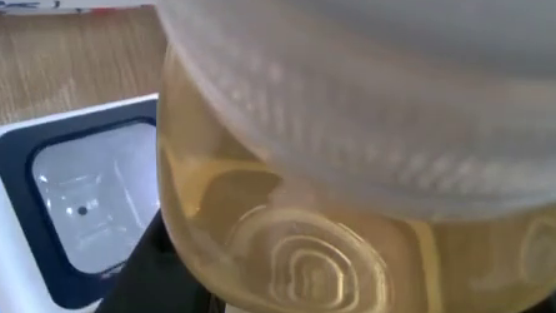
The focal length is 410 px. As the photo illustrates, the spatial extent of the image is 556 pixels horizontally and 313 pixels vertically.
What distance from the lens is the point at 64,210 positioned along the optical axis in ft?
0.62

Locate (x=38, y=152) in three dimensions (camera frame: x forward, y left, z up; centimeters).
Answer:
(19.0, 10.7, 0.2)

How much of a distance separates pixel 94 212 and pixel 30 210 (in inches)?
1.00

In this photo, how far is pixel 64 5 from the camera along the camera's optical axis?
247 millimetres

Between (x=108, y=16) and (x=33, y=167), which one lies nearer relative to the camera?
(x=33, y=167)

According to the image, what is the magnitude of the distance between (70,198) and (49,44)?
0.423 ft

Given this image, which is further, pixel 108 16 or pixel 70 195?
pixel 108 16

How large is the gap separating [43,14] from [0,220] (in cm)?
15.1

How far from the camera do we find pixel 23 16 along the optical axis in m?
0.26

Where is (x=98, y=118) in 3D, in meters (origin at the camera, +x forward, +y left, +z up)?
(0.210, 0.089, 0.019)

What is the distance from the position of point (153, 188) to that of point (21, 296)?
7.1cm

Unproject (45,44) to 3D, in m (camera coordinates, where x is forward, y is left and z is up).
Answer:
(0.267, 0.147, 0.071)

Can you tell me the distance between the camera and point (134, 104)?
22.2 centimetres

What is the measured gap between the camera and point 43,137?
19.3cm

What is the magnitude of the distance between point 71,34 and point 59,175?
13.3 cm

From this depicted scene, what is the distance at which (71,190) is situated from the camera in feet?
0.64

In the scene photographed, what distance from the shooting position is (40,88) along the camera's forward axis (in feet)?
0.84

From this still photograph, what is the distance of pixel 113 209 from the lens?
0.20 meters

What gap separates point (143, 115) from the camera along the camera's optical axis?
0.22m

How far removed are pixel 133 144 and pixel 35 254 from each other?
0.07 metres
